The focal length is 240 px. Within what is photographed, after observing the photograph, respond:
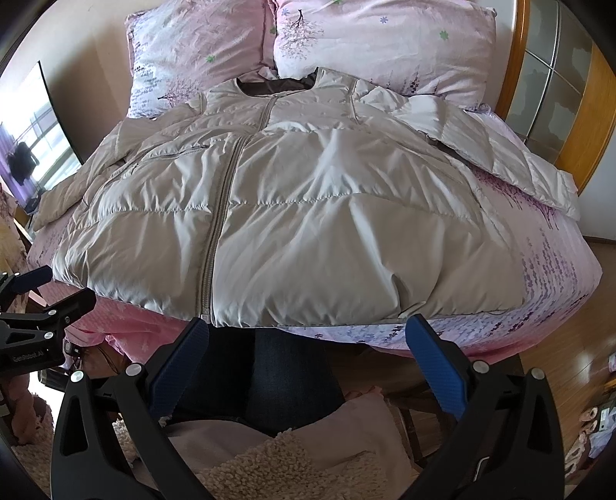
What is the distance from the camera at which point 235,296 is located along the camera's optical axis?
0.399 feet

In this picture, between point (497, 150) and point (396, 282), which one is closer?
point (396, 282)

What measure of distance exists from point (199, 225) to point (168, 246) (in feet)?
0.09

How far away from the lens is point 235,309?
121 millimetres

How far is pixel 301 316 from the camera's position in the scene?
11.9 cm

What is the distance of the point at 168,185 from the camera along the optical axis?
17.2cm

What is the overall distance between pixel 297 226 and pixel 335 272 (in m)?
0.04

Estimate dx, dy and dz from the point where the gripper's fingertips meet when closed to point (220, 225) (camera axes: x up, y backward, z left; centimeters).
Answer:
(5.6, -1.9, 5.7)

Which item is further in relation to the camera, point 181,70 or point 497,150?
point 181,70

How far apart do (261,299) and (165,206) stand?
11.7 centimetres

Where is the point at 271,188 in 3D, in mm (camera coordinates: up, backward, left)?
(45, -153, 23)

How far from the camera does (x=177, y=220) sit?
154mm

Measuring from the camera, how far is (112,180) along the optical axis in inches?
9.11

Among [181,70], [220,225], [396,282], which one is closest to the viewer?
[396,282]

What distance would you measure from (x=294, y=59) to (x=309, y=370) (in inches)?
23.98

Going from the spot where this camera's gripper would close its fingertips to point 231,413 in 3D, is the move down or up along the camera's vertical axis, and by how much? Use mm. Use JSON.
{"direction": "down", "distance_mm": 213}

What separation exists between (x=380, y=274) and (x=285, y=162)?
104mm

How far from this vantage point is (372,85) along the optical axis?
338mm

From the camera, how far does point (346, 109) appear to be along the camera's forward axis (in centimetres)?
27.9

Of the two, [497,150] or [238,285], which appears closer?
[238,285]

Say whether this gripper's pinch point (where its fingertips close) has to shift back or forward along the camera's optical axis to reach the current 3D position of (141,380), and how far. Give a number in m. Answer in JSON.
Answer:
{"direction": "back", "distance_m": 0.072}

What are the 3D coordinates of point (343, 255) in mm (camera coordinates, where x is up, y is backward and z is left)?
(0, -121, -19)

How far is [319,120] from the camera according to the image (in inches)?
9.44

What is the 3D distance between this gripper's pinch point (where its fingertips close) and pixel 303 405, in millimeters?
238

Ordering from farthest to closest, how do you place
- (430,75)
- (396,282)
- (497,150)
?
(430,75)
(497,150)
(396,282)

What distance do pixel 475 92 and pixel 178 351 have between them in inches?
25.64

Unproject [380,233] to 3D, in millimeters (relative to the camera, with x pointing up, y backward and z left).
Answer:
(12, -123, -40)
